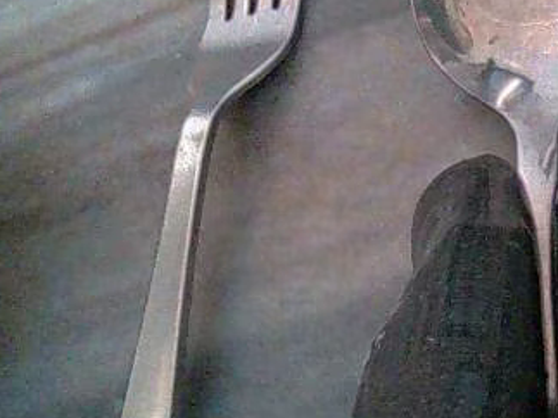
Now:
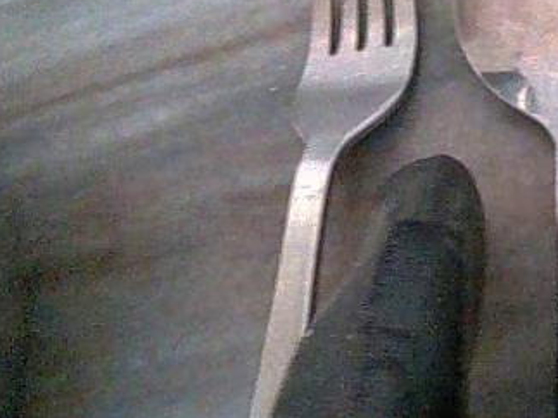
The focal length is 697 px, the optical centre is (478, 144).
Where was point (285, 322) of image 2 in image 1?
[174, 258]
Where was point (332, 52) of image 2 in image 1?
[227, 18]
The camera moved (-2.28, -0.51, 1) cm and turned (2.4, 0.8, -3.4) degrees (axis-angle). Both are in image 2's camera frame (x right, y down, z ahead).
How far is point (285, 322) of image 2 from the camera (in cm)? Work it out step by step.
Same point in image 1: (174, 258)
Lens distortion: small
With the camera's turn undone = (174, 258) rotated by (-2.4, -0.8, 3.4) degrees = (153, 270)
Shift in x = 153 - 285 = -132 px
Pixels from centre = 153 - 478 = -325 px
Depth = (focal length * move right - pixels from centre * move ahead) / shift = (697 * (-2.28) - (-325) * 1) / (-132) = (-1589.16 - (-325)) / (-132) = -1264.16 / (-132) = 9.6 cm
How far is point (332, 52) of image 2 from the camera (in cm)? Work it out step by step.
Same point in image 1: (227, 18)
Lens distortion: small
With the camera's turn undone = (227, 18) rotated by (-2.4, -0.8, 3.4) degrees = (225, 32)
Shift in x = 225 - 332 = -107 px
Pixels from centre = 225 - 478 = -253 px
Depth = (focal length * move right - pixels from centre * move ahead) / shift = (697 * (-2.28) - (-253) * 1) / (-107) = (-1589.16 - (-253)) / (-107) = -1336.16 / (-107) = 12.5 cm
